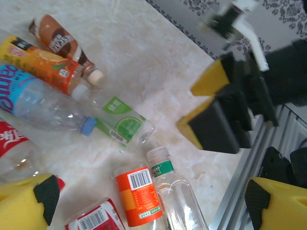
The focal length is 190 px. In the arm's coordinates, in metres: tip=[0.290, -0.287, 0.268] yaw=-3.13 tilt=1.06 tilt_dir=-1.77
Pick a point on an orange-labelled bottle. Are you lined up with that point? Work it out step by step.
Orange-labelled bottle: pixel (139, 192)
Where the gripper would land if lowered vertically: (99, 215)
Error right in the picture ~ 0.054 m
Error up in the picture ~ 0.033 m
Picture right, in the arm's axes = (cos(yaw), sin(yaw)) = (cos(-3.13), sin(-3.13)) = (-1.000, -0.012)
Picture up, in the arm's axes = (-sin(yaw), cos(yaw)) = (0.012, -1.000)
Move = error right * picture right + error up * picture up = 0.054 * (-1.000, -0.012) + 0.033 * (0.012, -1.000) = (-0.054, -0.034) m
Target = tip + move = (0.290, -0.287) + (-0.054, -0.034) = (0.236, -0.321) m
Distance to move = sqrt((-0.054)**2 + (-0.034)**2) = 0.064 m
Lined up (within 0.02 m)? 0.064 >= 0.02, so no
